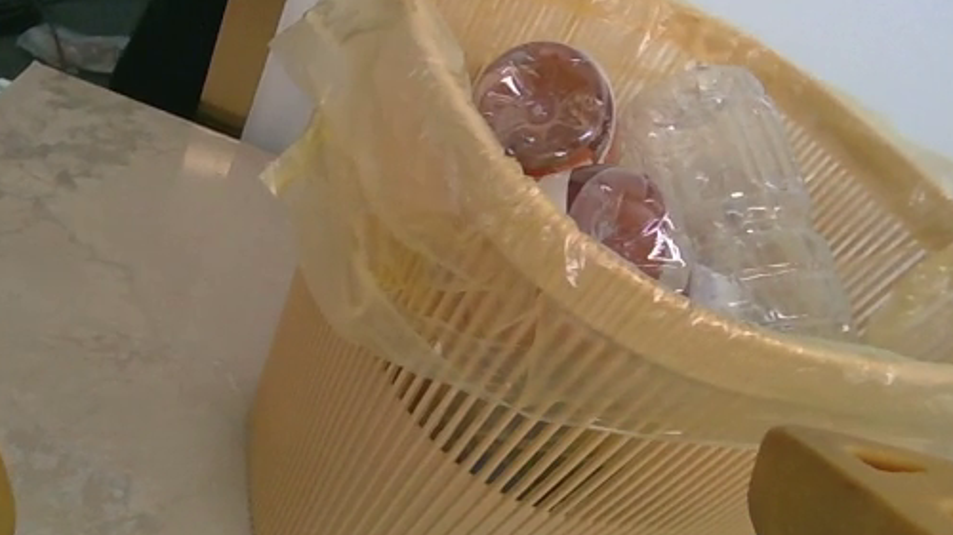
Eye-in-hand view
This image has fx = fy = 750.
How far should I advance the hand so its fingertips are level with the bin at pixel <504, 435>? 0.11m
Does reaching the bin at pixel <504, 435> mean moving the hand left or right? right
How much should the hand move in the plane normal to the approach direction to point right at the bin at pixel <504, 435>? right: 0.04m and down: 0.10m
